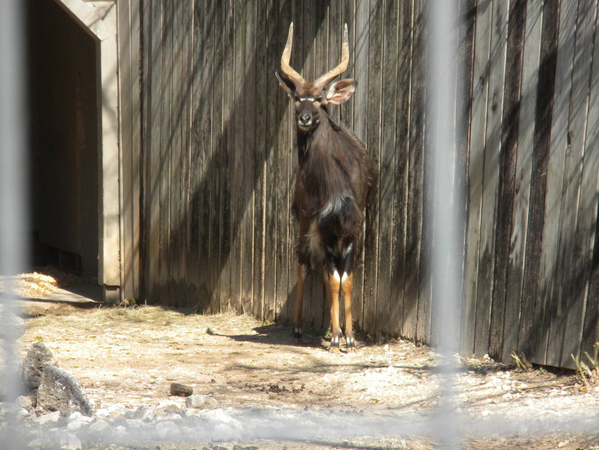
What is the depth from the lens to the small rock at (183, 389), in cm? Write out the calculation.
Edge pixels: (169, 389), (193, 391)
Actual size across the view ≈ 10.3 cm
Size in pixels = sqrt((193 - 169)^2 + (391 - 389)^2) = 24 px
Focal length ≈ 4480 px
Distance from the camera = focal length * actual size / size in pixels = 4480 * 10.3 / 24 = 1922.7 cm
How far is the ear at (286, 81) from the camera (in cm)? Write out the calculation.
Edge pixels: (275, 72), (295, 92)
Actual size across the view ≈ 13.5 cm
Size in pixels = sqrt((295 - 275)^2 + (92 - 72)^2) = 28 px
Distance from the camera = focal length * actual size / size in pixels = 4480 * 13.5 / 28 = 2160.0 cm
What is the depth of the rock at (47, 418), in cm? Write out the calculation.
Edge pixels: (35, 424), (63, 417)
Actual size across the view ≈ 11.1 cm
Size in pixels = sqrt((63 - 35)^2 + (424 - 417)^2) = 29 px
Distance from the camera = focal length * actual size / size in pixels = 4480 * 11.1 / 29 = 1714.8 cm
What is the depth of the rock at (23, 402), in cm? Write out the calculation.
Edge pixels: (15, 403), (33, 403)
Actual size across the view ≈ 7.4 cm
Size in pixels = 33 - 15 = 18 px
Distance from the camera = focal length * actual size / size in pixels = 4480 * 7.4 / 18 = 1841.8 cm
